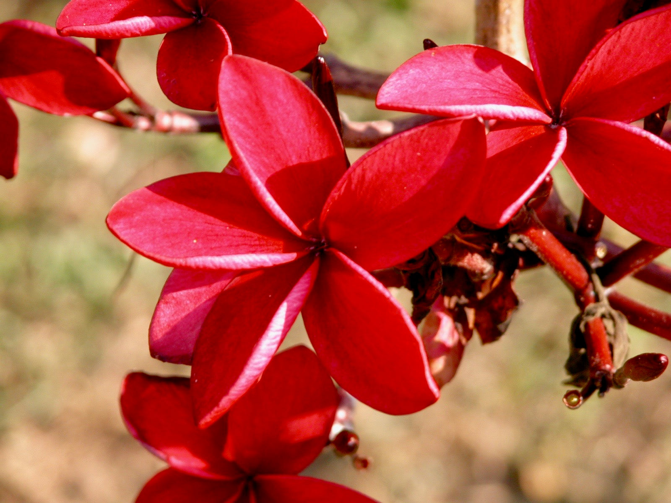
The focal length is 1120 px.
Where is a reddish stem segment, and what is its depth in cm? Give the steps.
Position in the image: (576, 283)
Edges: (531, 211), (612, 373)
Size in pixels = sqrt((612 - 531)^2 + (373 - 211)^2) = 181 px
Physical size: about 3.8 cm
Depth = focal length * physical size / size in pixels = 1120 * 3.8 / 181 = 23.5 cm
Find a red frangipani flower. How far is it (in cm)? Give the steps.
Position in the image: (298, 243)
Edges: (153, 345), (478, 120)
Size in pixels = sqrt((478 - 153)^2 + (345 - 120)^2) = 395 px
Physical size: about 7.2 cm
Depth = focal length * physical size / size in pixels = 1120 * 7.2 / 395 = 20.4 cm
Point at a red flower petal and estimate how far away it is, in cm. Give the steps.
Position in the image: (201, 224)
Edges: (111, 209), (305, 243)
Size in pixels = sqrt((305 - 111)^2 + (243 - 209)^2) = 197 px
Physical size: about 3.6 cm
Depth = focal length * physical size / size in pixels = 1120 * 3.6 / 197 = 20.5 cm
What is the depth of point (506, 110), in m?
0.200
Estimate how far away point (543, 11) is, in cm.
21.2
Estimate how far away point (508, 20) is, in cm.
29.9
